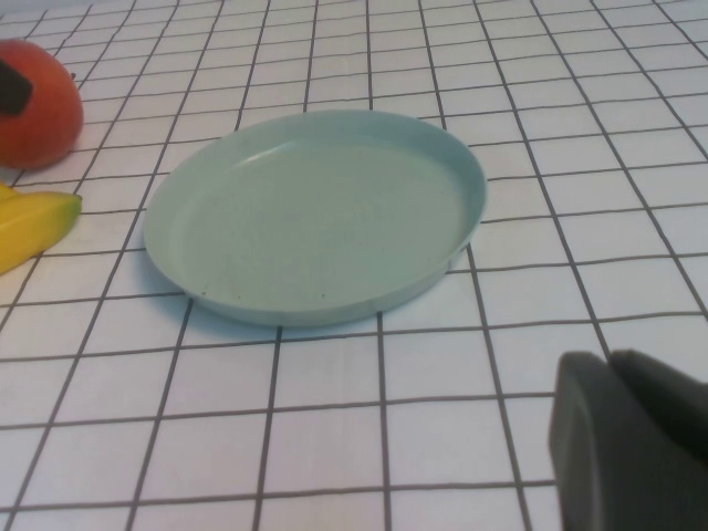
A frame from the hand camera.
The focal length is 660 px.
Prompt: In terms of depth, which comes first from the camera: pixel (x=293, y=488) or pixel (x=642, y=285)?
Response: Of pixel (x=293, y=488) and pixel (x=642, y=285), the one in front from the camera's view is pixel (x=293, y=488).

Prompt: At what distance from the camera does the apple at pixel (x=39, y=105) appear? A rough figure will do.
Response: From the lens, the apple at pixel (x=39, y=105) is about 428 millimeters away.

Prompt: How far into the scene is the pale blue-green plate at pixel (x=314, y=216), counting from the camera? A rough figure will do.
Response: The depth of the pale blue-green plate at pixel (x=314, y=216) is 380 millimeters.

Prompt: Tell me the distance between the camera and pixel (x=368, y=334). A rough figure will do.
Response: As far as I can tell, pixel (x=368, y=334) is 310 millimeters from the camera.

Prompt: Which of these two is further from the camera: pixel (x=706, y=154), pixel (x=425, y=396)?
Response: Of the pair pixel (x=706, y=154) and pixel (x=425, y=396), the one farther out is pixel (x=706, y=154).

